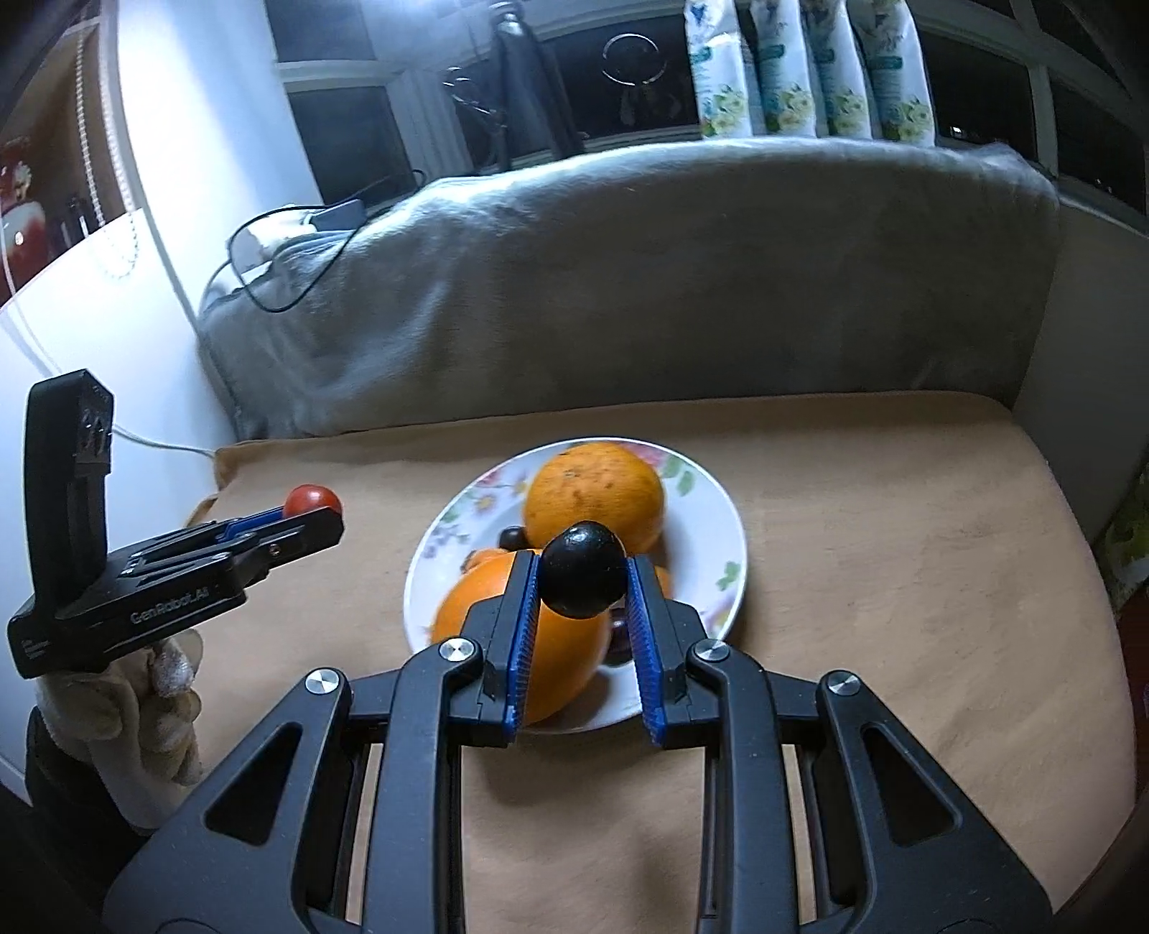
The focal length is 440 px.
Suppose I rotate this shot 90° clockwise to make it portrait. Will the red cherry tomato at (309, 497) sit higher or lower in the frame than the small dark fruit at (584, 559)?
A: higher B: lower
A: higher
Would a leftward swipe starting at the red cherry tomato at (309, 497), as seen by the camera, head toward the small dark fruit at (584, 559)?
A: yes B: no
B: no
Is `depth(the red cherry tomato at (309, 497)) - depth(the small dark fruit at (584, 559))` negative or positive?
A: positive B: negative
A: positive
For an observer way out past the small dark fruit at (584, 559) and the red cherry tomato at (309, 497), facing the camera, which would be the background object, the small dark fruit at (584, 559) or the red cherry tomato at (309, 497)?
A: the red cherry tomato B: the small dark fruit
B: the small dark fruit
